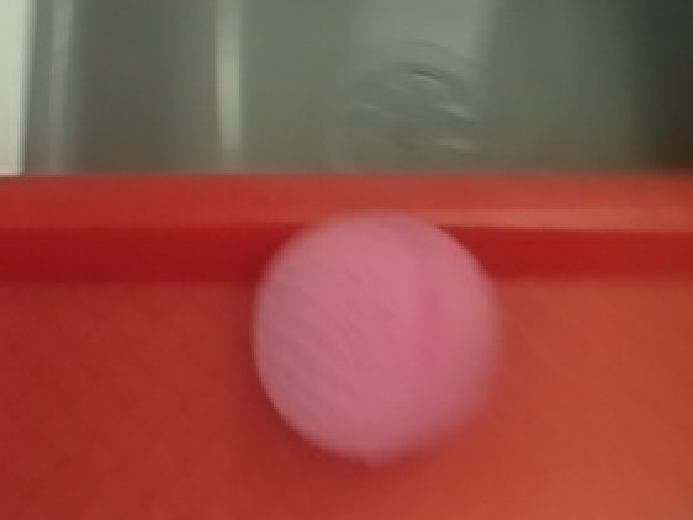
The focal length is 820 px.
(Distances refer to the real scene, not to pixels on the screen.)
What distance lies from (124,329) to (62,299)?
0.014m

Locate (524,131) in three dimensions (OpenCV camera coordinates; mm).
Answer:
(37, -27, 173)

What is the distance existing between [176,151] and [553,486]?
0.100m

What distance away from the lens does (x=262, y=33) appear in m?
0.180

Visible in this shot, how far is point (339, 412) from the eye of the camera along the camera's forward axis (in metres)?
0.124

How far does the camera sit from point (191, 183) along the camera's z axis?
0.495 ft

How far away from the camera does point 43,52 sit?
0.582 feet

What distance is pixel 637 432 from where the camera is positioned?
145 mm

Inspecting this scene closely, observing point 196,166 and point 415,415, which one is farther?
point 196,166

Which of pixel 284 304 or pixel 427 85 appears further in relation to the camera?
pixel 427 85

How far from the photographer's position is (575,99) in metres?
0.175

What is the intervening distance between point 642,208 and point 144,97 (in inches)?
4.06

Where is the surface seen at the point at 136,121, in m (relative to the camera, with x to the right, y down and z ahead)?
(-0.043, -0.029, 0.173)

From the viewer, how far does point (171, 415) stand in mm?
149

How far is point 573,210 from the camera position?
145mm

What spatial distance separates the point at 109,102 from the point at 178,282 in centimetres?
4.5

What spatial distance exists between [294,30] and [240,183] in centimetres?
4.7

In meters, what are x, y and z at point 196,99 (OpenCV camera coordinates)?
(-0.032, -0.034, 0.175)

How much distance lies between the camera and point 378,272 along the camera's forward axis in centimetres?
12.4

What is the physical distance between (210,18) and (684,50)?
104 millimetres

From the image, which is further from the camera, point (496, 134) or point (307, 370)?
point (496, 134)
